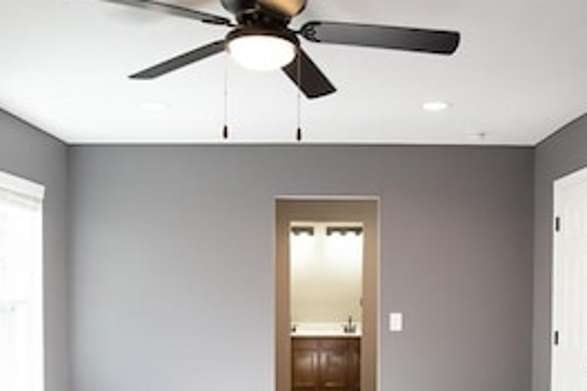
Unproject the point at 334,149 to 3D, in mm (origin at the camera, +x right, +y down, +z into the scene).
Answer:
(322, -302, 4635)

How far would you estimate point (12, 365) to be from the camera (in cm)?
393

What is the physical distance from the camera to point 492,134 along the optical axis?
423 centimetres

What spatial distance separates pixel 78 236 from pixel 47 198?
0.39 m

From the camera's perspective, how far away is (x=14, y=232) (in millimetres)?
4079

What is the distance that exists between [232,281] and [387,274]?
1.15m

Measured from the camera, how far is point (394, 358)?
14.3ft

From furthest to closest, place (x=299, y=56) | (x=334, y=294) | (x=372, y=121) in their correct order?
(x=334, y=294)
(x=372, y=121)
(x=299, y=56)

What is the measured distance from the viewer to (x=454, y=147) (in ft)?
15.1

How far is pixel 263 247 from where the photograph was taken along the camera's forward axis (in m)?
4.54

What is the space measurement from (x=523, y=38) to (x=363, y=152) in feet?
6.86

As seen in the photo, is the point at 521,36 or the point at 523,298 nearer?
the point at 521,36

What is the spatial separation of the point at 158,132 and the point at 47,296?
137 centimetres

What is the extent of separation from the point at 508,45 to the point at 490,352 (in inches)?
99.0

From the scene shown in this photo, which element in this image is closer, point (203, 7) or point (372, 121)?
point (203, 7)

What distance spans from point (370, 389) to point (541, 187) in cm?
317

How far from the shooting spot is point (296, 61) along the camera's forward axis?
2399 mm

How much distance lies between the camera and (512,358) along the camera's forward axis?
171 inches

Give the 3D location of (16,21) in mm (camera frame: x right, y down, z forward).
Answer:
(-1050, -638, 2582)

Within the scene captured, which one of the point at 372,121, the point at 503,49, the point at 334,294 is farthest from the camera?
the point at 334,294

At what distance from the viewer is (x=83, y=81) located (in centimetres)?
328

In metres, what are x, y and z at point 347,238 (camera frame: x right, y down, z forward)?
(0.73, 0.60, 7.90)
